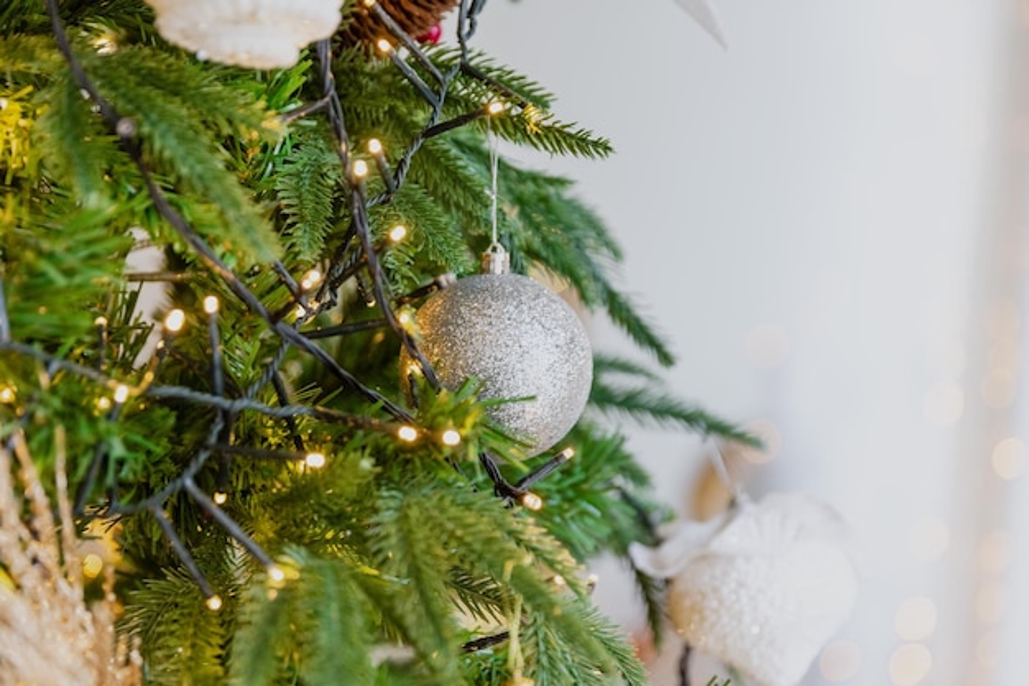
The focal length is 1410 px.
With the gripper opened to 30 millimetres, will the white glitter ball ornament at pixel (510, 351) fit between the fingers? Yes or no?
No.
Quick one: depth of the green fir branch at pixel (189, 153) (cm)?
47.0 centimetres from the camera.
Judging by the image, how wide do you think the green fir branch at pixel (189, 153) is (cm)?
3.4 centimetres or so.
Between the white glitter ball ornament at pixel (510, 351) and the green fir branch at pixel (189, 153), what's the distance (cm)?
15.3 centimetres or so.
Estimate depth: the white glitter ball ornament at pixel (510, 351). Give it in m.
Looks like 0.557 metres.
